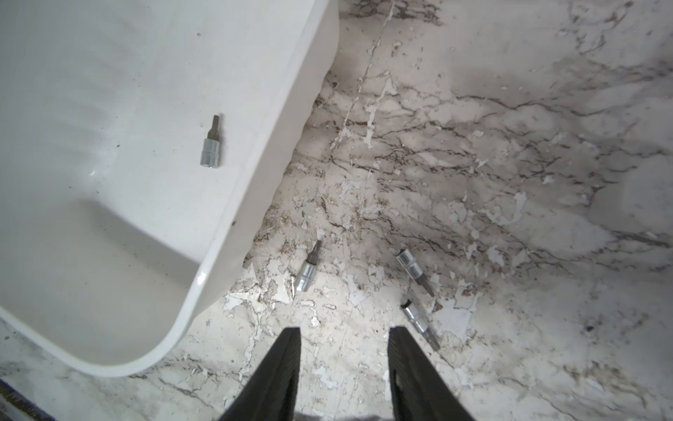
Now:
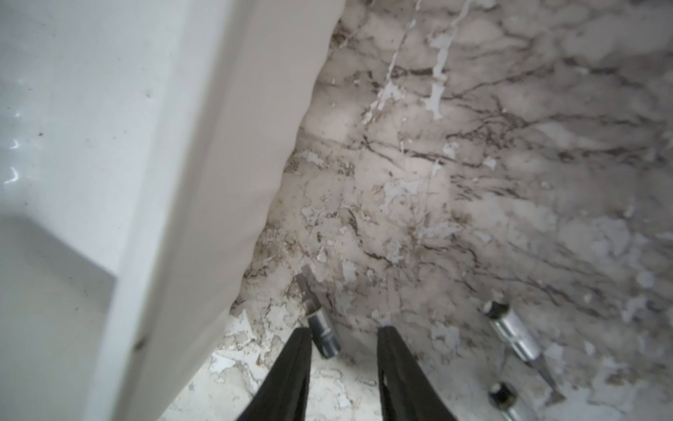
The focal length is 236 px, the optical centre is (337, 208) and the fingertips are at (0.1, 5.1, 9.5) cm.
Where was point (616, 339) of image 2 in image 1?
[464, 269]
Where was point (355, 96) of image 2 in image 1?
[326, 133]
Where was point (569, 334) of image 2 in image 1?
[441, 267]
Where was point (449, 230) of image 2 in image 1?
[377, 209]
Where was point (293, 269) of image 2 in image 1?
[286, 234]
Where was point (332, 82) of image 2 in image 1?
[313, 125]
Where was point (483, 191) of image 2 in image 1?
[394, 187]
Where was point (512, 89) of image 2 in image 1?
[406, 135]
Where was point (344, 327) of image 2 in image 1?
[317, 270]
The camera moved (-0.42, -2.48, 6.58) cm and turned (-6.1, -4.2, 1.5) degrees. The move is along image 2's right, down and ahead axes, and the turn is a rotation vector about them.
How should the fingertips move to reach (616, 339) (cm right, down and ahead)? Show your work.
Same point in image 1: (464, 269)
Lens distortion: small
Corrected for the turn = (464, 269) rotated by (6.1, 4.2, -1.5) degrees = (486, 241)
Shift in x = 486 − 616 = -130 px
Pixels from centre = 486 − 337 = 149 px
Depth = (focal length × move right − pixels from centre × move ahead) / shift = (236 × (-0.42) − 149 × 6.58) / (-130) = (-99.12 − 980.42) / (-130) = -1079.54 / (-130) = 8.3 cm
Right of the camera ≈ 9.8 cm
Down from the camera ≈ 4.3 cm
From the fingertips = (right, down, depth) − fingertips = (9.8, 4.3, 8.3) − (0.1, 5.1, 9.5) = (9.7, -0.8, -1.2) cm
Between the fingers? no
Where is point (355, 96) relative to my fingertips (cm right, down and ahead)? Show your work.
Same point in image 1: (326, 133)
Lens distortion: small
Corrected for the turn = (326, 133) rotated by (6.1, 4.2, -1.5) degrees = (341, 104)
Shift in x = 341 − 355 = -14 px
Pixels from centre = 341 − 337 = 4 px
Depth = (focal length × move right − pixels from centre × move ahead) / shift = (236 × (-0.42) − 4 × 6.58) / (-14) = (-99.12 − 26.32) / (-14) = -125.44 / (-14) = 9.0 cm
Right of the camera ≈ 0.7 cm
Down from the camera ≈ -4.0 cm
From the fingertips = (right, down, depth) − fingertips = (0.7, -4.0, 9.0) − (0.1, 5.1, 9.5) = (0.6, -9.1, -0.5) cm
Between the fingers? no
